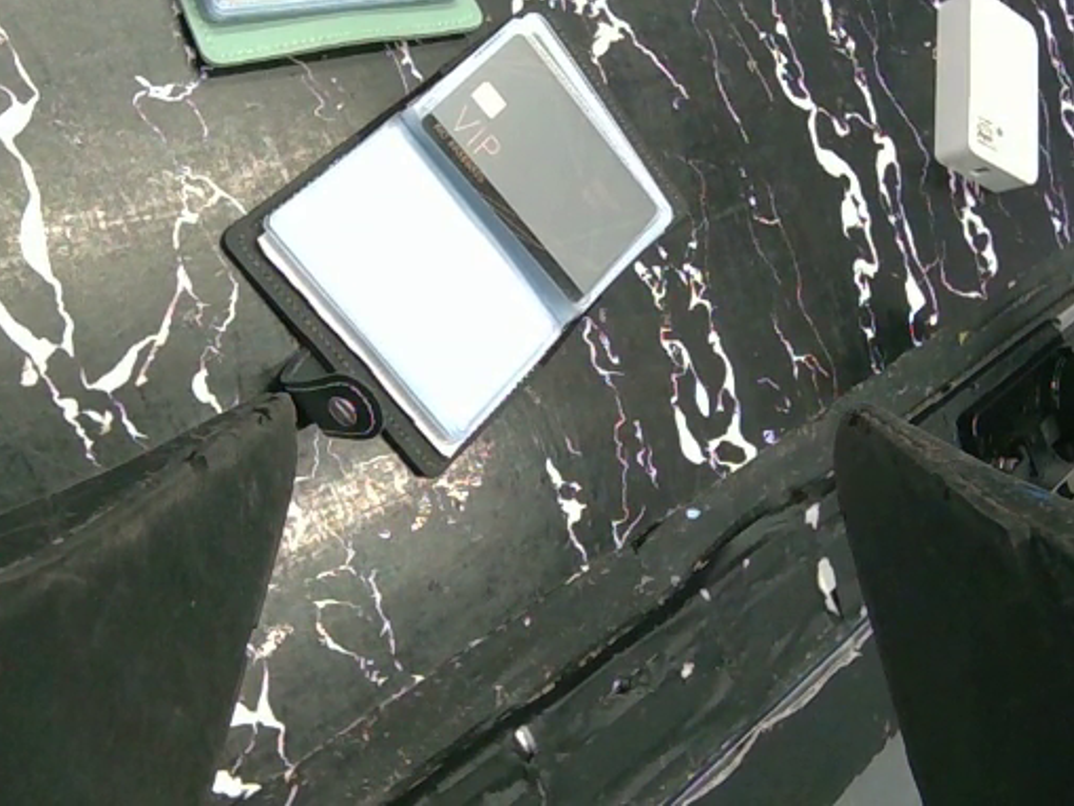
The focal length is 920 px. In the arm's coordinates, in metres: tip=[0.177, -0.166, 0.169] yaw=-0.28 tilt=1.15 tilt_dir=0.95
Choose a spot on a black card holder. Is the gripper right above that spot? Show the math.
Black card holder: pixel (347, 404)
Where the gripper would land: (258, 433)
Gap right in the picture: about 0.025 m
Gap up in the picture: about 0.010 m
Picture right, in the arm's axes = (cos(yaw), sin(yaw)) = (cos(-0.28), sin(-0.28)) = (0.961, -0.276)
Picture up, in the arm's axes = (-sin(yaw), cos(yaw)) = (0.276, 0.961)
Move = gap right * picture right + gap up * picture up = 0.025 * (0.961, -0.276) + 0.010 * (0.276, 0.961) = (0.027, 0.003) m
New position = tip + move = (0.177, -0.166) + (0.027, 0.003) = (0.204, -0.163) m
Distance to move = sqrt(0.027^2 + 0.003^2) = 0.027 m
Lined up (within 0.02 m)? 0.027 >= 0.02, so no
